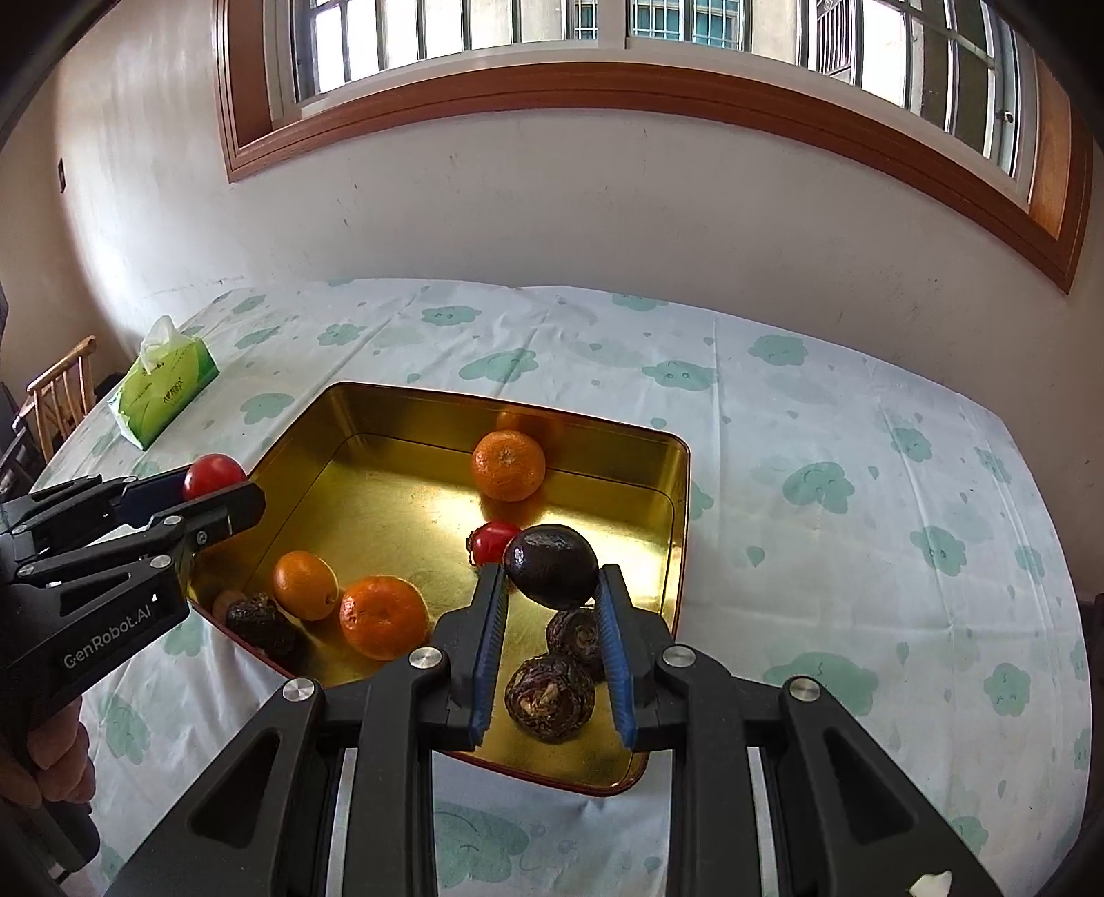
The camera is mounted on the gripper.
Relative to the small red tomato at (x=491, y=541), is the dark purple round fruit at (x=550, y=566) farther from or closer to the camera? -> closer
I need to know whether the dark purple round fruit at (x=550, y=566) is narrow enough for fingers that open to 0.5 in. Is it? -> no
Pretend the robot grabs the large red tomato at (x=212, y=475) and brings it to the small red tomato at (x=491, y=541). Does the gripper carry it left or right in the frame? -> right
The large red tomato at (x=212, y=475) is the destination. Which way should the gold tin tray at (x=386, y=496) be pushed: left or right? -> left
